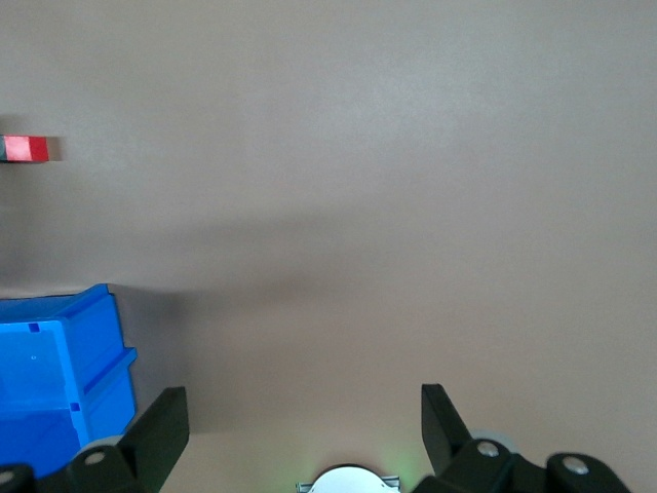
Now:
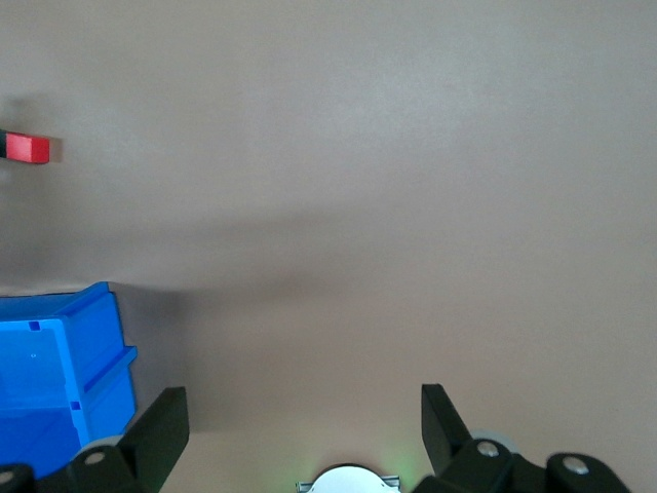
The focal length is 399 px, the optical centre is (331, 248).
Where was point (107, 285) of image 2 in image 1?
[106, 286]
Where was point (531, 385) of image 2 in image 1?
[530, 385]
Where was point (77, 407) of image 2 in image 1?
[77, 408]
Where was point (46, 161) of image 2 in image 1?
[46, 164]
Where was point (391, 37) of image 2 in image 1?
[388, 38]
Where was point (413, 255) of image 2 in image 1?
[411, 255]
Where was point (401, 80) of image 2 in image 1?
[398, 81]
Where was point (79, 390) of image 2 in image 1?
[79, 392]
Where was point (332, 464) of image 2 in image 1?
[332, 465]
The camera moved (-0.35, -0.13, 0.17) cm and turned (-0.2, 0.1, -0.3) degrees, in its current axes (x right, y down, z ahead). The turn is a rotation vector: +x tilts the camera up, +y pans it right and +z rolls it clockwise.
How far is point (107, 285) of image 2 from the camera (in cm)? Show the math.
Same point in image 1: (106, 286)
Lens distortion: small
Corrected for the turn = (106, 286) rotated by (0.2, -0.1, 0.3) degrees = (105, 283)
Parallax in x = 105 - 107 = -2 px, too small to triangulate
Estimated depth ≈ 63.8 cm
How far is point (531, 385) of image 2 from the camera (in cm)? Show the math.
Same point in image 1: (530, 385)
Lens distortion: small
Corrected for the turn = (530, 385) rotated by (0.2, -0.1, 0.3) degrees = (528, 384)
Parallax in x = 528 - 531 = -3 px, too small to triangulate
Estimated depth ≈ 65.8 cm
